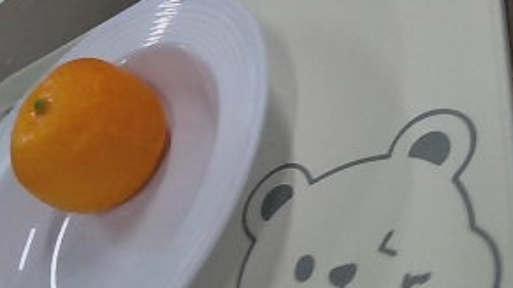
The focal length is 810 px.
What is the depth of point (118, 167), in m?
0.38
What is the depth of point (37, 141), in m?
0.37
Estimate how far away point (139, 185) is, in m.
0.39
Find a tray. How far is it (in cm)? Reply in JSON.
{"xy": [383, 211], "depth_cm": 29.0}
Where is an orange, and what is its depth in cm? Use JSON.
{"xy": [90, 127], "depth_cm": 36.5}
